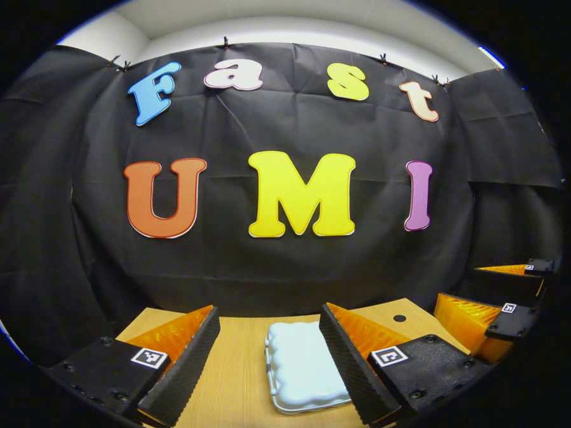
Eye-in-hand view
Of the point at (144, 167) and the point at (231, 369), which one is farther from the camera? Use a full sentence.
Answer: Of the point at (231, 369) and the point at (144, 167), the one sitting further away is the point at (144, 167).
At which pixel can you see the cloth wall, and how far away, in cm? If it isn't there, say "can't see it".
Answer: (274, 270), 61.7 cm
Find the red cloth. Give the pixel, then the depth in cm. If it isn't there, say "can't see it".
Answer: can't see it
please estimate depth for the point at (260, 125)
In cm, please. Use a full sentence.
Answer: Relative to the camera, the point at (260, 125) sits at a depth of 59.9 cm.
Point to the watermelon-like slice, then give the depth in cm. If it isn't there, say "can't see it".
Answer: can't see it
